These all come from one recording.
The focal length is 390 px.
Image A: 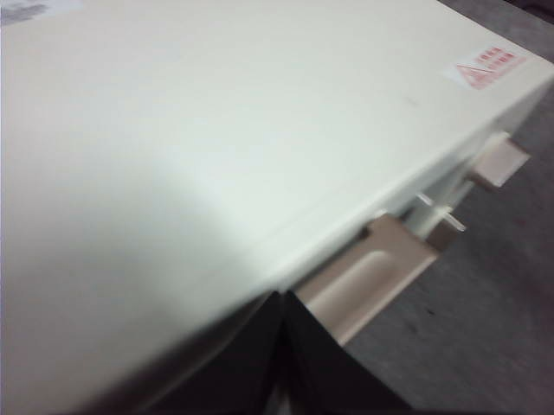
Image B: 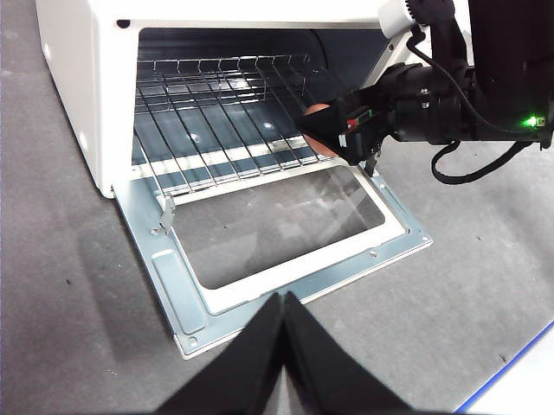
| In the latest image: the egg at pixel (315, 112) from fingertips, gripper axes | Right by 3.1cm, then up by 2.4cm, then forward by 29.6cm |
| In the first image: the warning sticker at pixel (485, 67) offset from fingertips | Right by 10.0cm, then up by 6.8cm, then forward by 10.6cm |
